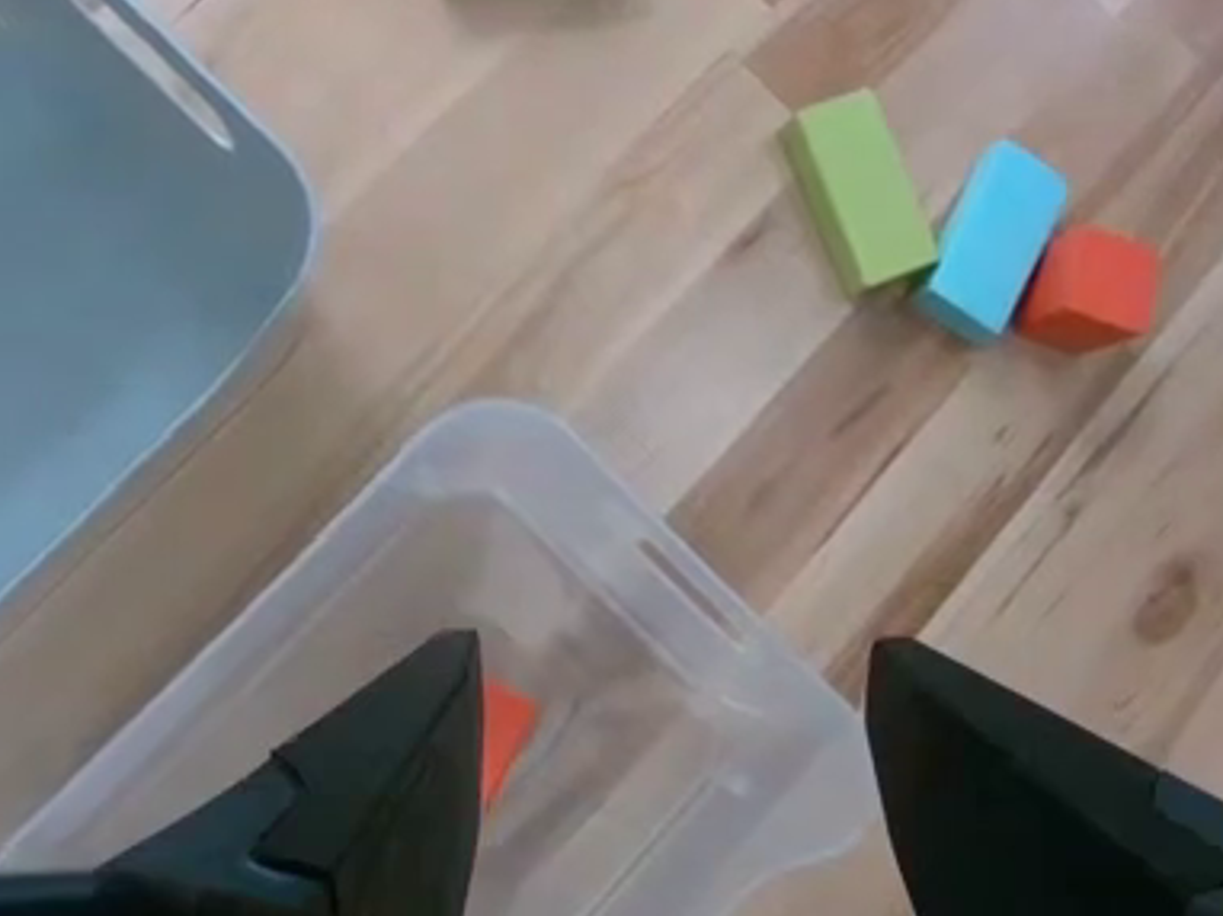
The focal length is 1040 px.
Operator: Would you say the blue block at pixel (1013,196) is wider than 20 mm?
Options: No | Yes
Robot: Yes
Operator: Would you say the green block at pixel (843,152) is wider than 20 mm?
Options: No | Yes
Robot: Yes
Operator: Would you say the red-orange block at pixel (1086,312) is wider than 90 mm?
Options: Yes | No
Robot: No
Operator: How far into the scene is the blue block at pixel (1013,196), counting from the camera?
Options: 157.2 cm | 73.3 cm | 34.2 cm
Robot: 34.2 cm
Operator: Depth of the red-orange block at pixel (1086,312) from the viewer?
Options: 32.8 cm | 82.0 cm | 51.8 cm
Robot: 32.8 cm
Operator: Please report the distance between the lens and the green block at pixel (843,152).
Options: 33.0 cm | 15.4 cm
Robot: 33.0 cm
